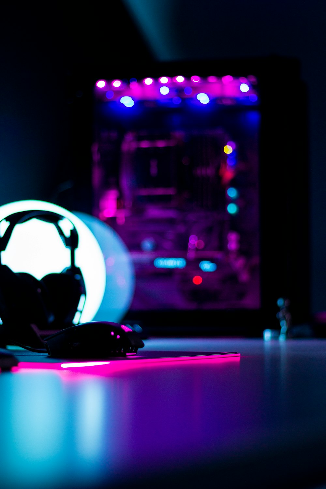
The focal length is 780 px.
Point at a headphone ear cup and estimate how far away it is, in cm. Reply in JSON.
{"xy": [64, 296], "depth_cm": 113.9}
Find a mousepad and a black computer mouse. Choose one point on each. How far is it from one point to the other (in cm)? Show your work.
Mousepad: pixel (117, 362), depth ≈ 88.8 cm
Black computer mouse: pixel (94, 341), depth ≈ 89.0 cm
Offset across the image ≈ 3.5 cm
Depth offset = 89.0 - 88.8 = 0.2 cm
Distance = sqrt(offset across the image^2 + depth offset^2) = sqrt(3.5^2 + 0.2^2) = 3.5 cm
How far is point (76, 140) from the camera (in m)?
1.517
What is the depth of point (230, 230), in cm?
159.0
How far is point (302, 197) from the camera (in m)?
1.500
